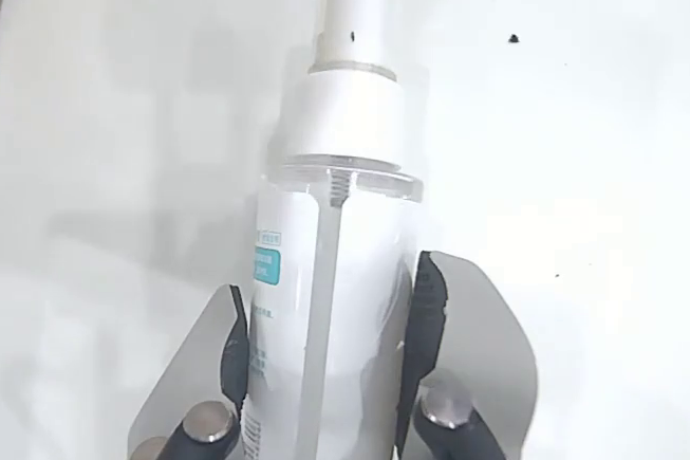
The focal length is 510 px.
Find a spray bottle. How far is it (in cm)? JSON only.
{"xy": [335, 253], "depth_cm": 10.4}
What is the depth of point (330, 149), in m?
0.10
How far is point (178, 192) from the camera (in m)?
0.17
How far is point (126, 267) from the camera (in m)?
0.17
